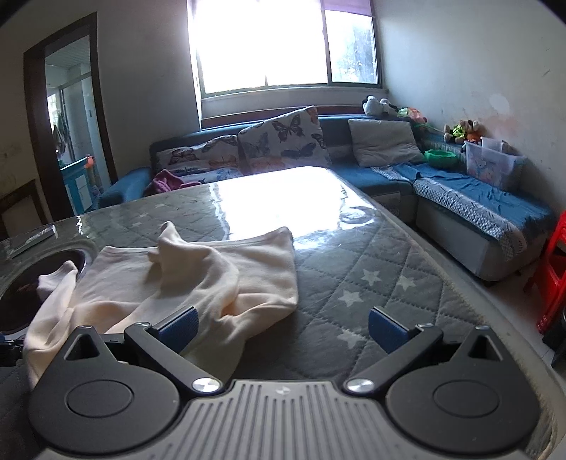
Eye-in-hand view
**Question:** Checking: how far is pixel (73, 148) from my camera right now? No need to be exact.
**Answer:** 2.9m.

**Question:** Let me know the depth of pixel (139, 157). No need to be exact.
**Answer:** 1.8m.

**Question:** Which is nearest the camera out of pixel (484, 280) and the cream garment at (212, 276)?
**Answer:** The cream garment at (212, 276).

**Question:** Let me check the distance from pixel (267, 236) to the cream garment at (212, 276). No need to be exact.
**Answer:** 0.1m.

